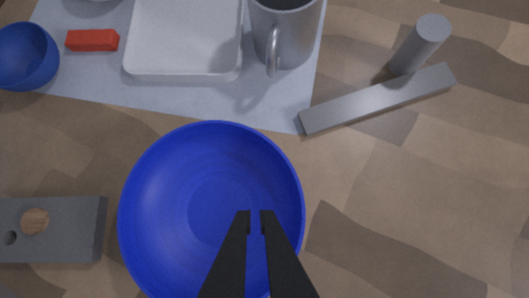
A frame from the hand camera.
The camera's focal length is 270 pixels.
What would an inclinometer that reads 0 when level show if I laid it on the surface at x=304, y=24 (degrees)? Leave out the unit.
90
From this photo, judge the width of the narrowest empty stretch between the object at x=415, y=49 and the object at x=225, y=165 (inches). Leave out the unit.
7.2
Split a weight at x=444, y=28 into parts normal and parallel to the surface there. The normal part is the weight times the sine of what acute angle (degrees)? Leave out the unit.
90
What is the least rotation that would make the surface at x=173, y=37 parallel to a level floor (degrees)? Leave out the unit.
0
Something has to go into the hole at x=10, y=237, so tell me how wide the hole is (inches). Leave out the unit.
0.7
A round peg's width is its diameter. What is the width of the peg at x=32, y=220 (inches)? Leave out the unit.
1.2
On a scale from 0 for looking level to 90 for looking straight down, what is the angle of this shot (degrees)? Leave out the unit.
76
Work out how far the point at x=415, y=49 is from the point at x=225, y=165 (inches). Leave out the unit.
9.8
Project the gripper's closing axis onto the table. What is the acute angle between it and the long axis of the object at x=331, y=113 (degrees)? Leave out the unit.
17
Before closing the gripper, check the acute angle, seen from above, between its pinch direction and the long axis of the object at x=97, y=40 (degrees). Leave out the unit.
4
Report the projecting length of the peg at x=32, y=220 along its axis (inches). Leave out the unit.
0.3
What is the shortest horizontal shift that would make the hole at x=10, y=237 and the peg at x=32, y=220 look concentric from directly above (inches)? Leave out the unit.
1.4
